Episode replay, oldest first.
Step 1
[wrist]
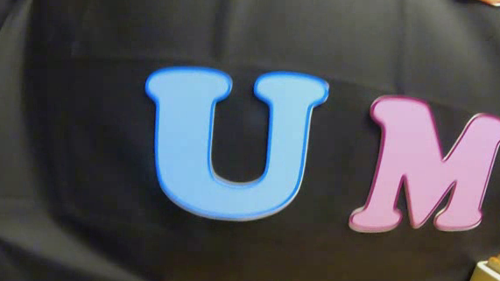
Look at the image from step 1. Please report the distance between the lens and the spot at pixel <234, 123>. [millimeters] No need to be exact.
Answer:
494 millimetres
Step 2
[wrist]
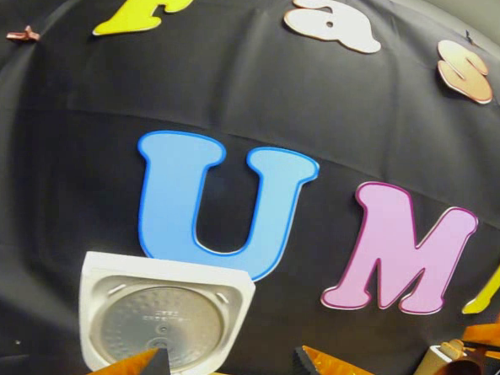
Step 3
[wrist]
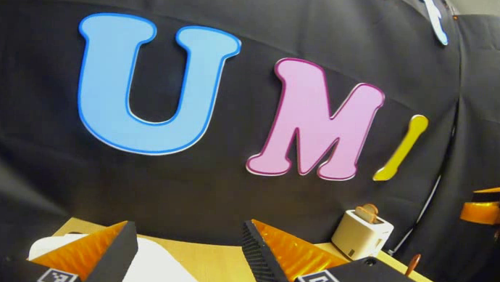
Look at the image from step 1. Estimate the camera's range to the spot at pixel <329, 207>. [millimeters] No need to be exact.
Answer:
506 millimetres
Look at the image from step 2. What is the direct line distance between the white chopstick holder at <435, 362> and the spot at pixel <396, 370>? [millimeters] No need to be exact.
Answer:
127 millimetres
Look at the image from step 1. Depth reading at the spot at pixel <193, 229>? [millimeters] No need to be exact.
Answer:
537 millimetres
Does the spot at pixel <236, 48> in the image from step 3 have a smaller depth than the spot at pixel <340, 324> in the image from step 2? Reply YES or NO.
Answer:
YES
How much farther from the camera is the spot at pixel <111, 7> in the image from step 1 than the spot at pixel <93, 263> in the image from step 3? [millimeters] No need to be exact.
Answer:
412 millimetres
